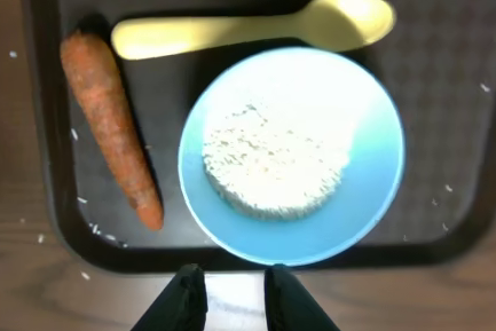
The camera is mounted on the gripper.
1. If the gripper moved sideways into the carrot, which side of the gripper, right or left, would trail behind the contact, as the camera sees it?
right
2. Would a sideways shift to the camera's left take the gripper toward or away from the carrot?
toward
